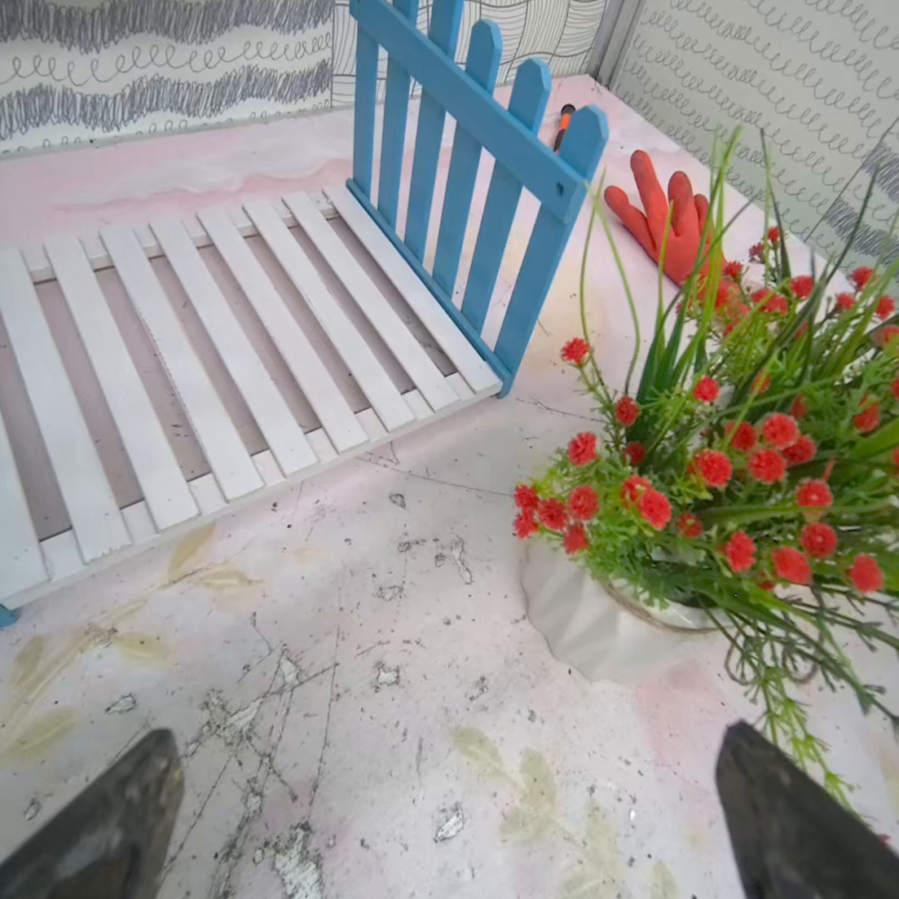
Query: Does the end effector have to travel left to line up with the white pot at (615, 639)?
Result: No
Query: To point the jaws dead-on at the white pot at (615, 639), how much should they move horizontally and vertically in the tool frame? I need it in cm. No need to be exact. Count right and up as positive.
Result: 7, -9
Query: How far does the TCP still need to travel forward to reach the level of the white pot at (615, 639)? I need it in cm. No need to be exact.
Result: 11
